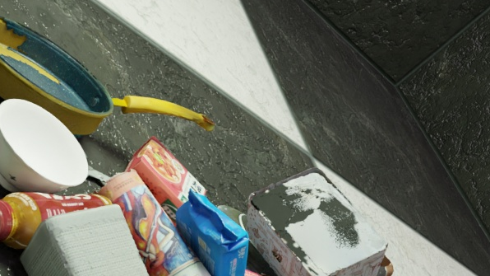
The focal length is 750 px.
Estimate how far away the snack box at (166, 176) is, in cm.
104.3
